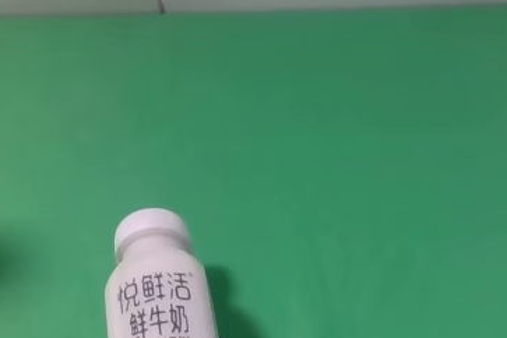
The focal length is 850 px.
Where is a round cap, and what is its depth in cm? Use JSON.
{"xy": [154, 219], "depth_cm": 44.0}
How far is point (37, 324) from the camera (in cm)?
46.1
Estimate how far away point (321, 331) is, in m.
0.457
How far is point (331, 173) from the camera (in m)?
0.546
